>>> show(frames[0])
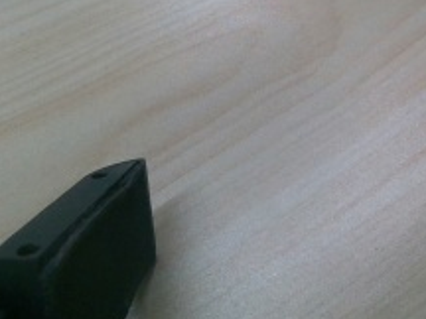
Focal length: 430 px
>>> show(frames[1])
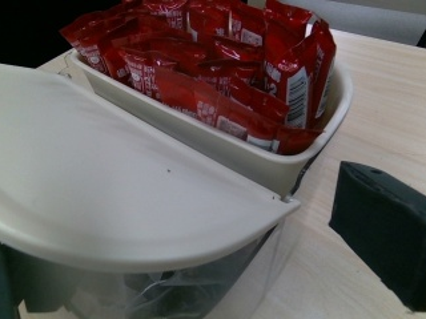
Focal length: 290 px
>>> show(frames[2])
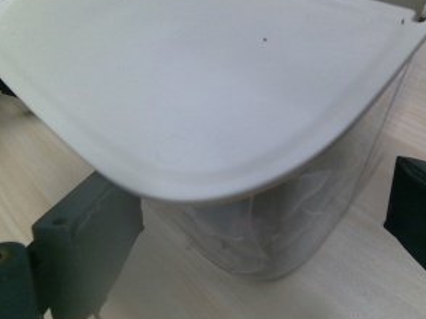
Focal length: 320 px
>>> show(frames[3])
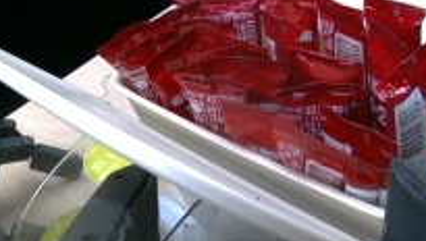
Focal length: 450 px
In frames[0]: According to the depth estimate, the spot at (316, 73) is 12.5 cm from the camera.
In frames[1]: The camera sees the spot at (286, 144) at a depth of 10.8 cm.
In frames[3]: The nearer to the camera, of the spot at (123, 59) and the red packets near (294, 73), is the red packets near (294, 73).
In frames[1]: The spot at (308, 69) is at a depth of 11.8 cm.
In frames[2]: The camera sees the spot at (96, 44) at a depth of 12.5 cm.
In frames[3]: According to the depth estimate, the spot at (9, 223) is 36.4 cm from the camera.
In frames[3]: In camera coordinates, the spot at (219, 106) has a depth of 16.0 cm.
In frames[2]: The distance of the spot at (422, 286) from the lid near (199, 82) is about 14.8 cm.
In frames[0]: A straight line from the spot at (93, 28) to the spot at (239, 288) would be 9.6 cm long.
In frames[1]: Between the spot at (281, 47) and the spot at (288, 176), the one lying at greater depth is the spot at (281, 47).
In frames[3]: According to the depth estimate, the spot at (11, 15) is 77.6 cm from the camera.
